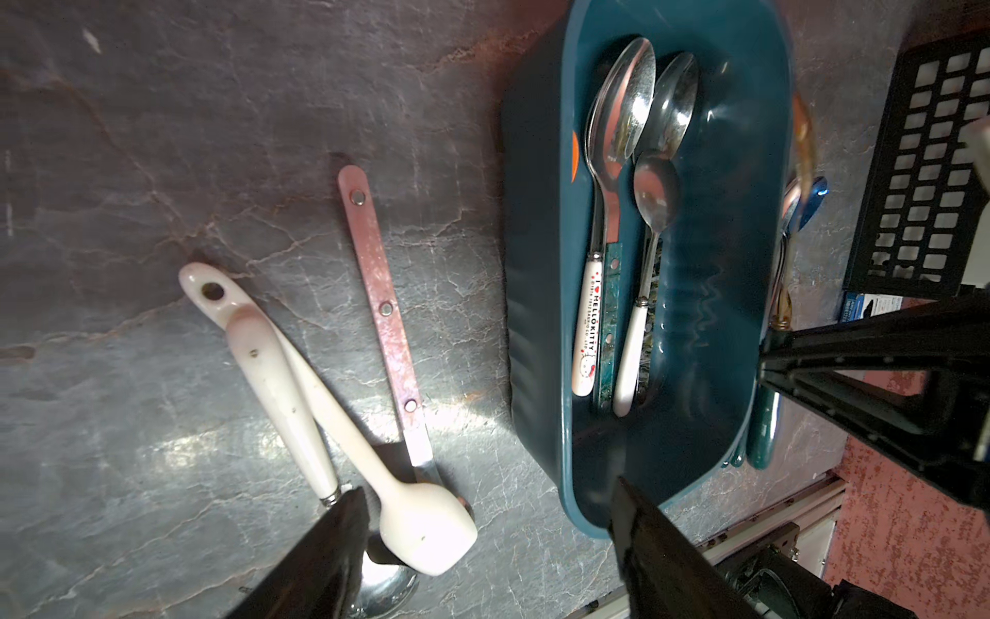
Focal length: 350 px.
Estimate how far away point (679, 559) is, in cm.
6.7
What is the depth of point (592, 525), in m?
0.165
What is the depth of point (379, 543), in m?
0.175
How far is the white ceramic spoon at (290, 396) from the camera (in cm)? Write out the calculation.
Actual size: about 17.0 cm
Endpoints: (187, 295), (458, 560)
Size in the image = sqrt((458 - 187)^2 + (560 - 295)^2) = 379 px
Depth = focal length * actual size / size in the image = 350 * 17.0 / 379 = 15.7 cm
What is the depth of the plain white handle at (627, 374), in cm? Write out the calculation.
Actual size: about 7.6 cm
Endpoints: (619, 416), (641, 306)
Size in the image = sqrt((641 - 619)^2 + (416 - 306)^2) = 112 px
Depth = focal length * actual size / size in the image = 350 * 7.6 / 112 = 23.8 cm
